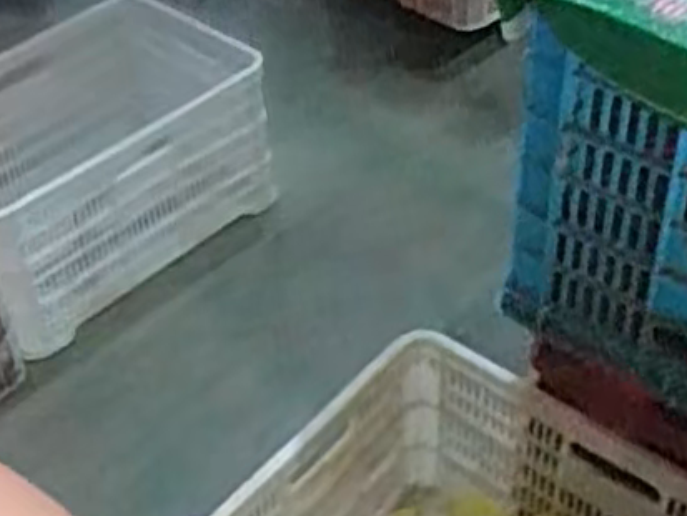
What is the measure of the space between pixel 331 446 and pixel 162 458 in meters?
0.600

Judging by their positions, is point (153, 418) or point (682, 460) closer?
point (682, 460)

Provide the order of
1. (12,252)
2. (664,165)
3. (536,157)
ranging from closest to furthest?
(664,165), (536,157), (12,252)

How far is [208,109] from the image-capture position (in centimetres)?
180.8

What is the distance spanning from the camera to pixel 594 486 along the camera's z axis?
129.9cm

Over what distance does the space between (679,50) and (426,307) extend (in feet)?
3.398

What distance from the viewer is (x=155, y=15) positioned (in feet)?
6.354

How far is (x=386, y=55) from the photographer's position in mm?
2394

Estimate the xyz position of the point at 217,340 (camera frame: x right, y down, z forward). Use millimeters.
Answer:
(-212, 137, 1838)

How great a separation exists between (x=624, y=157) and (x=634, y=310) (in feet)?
0.600

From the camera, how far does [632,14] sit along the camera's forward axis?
901 millimetres

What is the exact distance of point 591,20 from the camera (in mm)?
933

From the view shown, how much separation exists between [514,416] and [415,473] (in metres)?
0.207

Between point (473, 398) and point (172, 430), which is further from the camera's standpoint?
point (172, 430)

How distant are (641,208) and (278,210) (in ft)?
3.200

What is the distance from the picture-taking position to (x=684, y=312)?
3.521ft

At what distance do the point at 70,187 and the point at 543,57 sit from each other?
35.70 inches

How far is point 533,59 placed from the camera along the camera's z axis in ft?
3.487

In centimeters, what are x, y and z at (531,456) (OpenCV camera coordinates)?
(22.9, 24.2, 134.9)

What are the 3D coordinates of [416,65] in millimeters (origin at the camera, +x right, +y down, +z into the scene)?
(157, -413, 2346)

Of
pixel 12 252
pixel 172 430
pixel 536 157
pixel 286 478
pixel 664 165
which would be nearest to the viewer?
pixel 664 165

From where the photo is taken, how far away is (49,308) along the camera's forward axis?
1.729m

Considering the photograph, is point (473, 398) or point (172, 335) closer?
point (473, 398)
